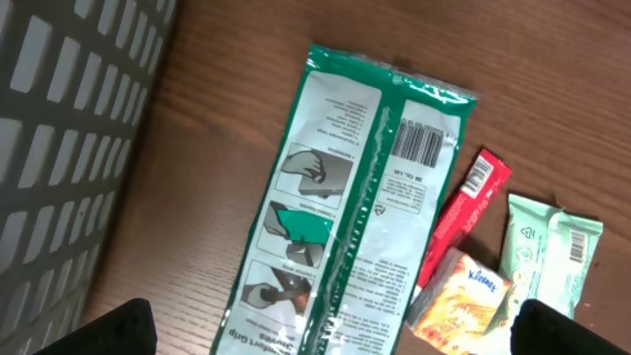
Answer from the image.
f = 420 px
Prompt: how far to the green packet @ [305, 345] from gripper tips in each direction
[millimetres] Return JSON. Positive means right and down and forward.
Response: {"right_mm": -20, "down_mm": 186, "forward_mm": 158}

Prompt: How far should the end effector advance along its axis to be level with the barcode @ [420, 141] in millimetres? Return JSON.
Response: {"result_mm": 235}

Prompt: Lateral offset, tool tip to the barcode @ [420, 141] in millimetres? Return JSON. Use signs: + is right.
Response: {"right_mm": 69}

